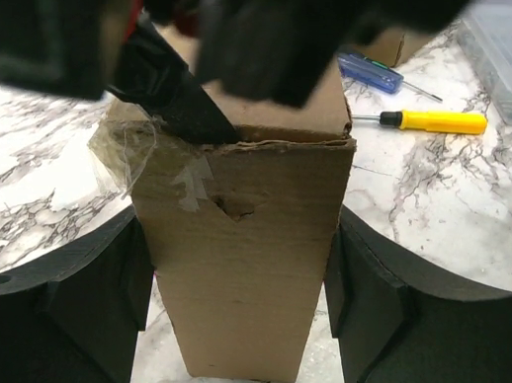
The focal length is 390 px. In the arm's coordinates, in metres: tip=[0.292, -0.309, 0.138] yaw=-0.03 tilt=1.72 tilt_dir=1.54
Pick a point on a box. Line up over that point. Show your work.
Box: at (239, 217)
Going straight down, the gripper lands at: (249, 347)
Error right in the picture ~ 0.002 m
Error up in the picture ~ -0.028 m (measured parallel to the ground, though from here the point appears above the landing spot)
Picture right, in the arm's axes = (cos(yaw), sin(yaw)) = (cos(-0.03), sin(-0.03)) = (1.000, -0.030)
Picture up, in the arm's axes = (-sin(yaw), cos(yaw)) = (0.030, 1.000)
Move = error right * picture right + error up * picture up = 0.002 * (1.000, -0.030) + (-0.028) * (0.030, 1.000) = (0.001, -0.028) m
Goal = tip + move = (0.292, -0.309) + (0.001, -0.028) = (0.293, -0.337) m
Length of the move = sqrt(0.001**2 + (-0.028)**2) = 0.028 m
Already lined up (within 0.02 m)? 0.028 >= 0.02, so no
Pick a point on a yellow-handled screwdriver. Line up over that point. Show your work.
Yellow-handled screwdriver: at (437, 121)
Going straight down, the gripper lands at: (249, 347)
Error right in the picture ~ 0.176 m
Error up in the picture ~ 0.202 m
Picture right, in the arm's axes = (cos(yaw), sin(yaw)) = (cos(-0.03), sin(-0.03)) = (1.000, -0.030)
Picture up, in the arm's axes = (-sin(yaw), cos(yaw)) = (0.030, 1.000)
Move = error right * picture right + error up * picture up = 0.176 * (1.000, -0.030) + 0.202 * (0.030, 1.000) = (0.182, 0.197) m
Goal = tip + move = (0.292, -0.309) + (0.182, 0.197) = (0.474, -0.112) m
Length of the move = sqrt(0.182**2 + 0.197**2) = 0.268 m
Already lined up (within 0.02 m)? 0.268 >= 0.02, so no
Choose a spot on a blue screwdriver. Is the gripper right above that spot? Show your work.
Blue screwdriver: at (363, 69)
Going straight down, the gripper lands at: (249, 347)
Error right in the picture ~ 0.123 m
Error up in the picture ~ 0.297 m
Picture right, in the arm's axes = (cos(yaw), sin(yaw)) = (cos(-0.03), sin(-0.03)) = (1.000, -0.030)
Picture up, in the arm's axes = (-sin(yaw), cos(yaw)) = (0.030, 1.000)
Move = error right * picture right + error up * picture up = 0.123 * (1.000, -0.030) + 0.297 * (0.030, 1.000) = (0.132, 0.293) m
Goal = tip + move = (0.292, -0.309) + (0.132, 0.293) = (0.424, -0.016) m
Length of the move = sqrt(0.132**2 + 0.293**2) = 0.321 m
Lined up (within 0.02 m)? 0.321 >= 0.02, so no
